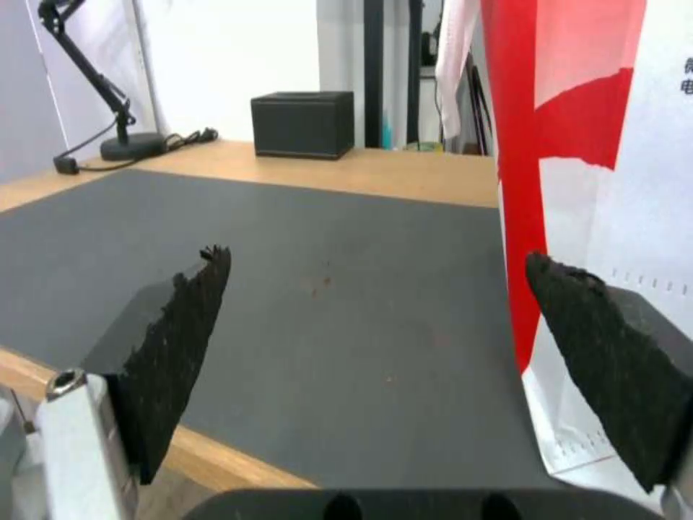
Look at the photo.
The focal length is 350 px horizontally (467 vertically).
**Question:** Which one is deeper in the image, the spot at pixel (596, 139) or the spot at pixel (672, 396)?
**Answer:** The spot at pixel (596, 139) sits farther back.

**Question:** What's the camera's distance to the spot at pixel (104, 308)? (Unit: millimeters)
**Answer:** Its depth is about 365 mm.

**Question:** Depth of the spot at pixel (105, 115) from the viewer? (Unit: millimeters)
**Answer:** 1080 mm.

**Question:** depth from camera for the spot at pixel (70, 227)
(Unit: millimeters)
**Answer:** About 529 mm from the camera.

